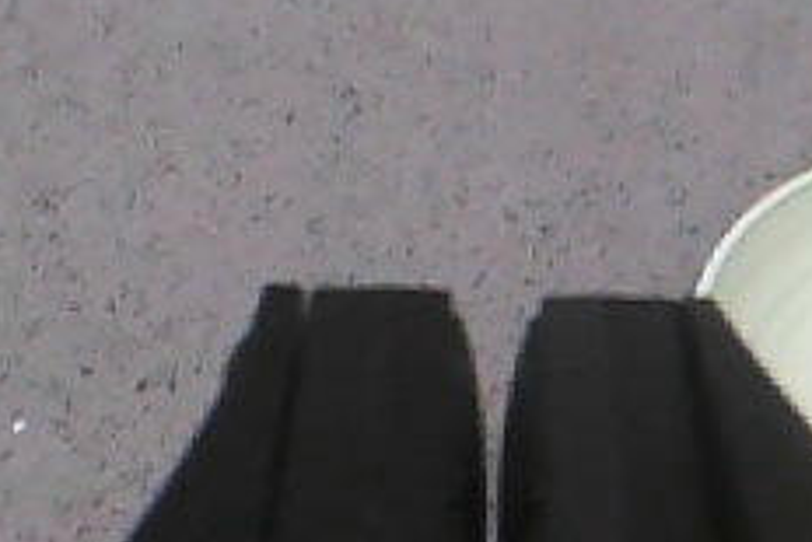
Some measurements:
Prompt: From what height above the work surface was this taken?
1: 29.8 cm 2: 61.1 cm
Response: 1: 29.8 cm

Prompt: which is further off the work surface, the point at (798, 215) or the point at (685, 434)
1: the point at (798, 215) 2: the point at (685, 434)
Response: 2: the point at (685, 434)

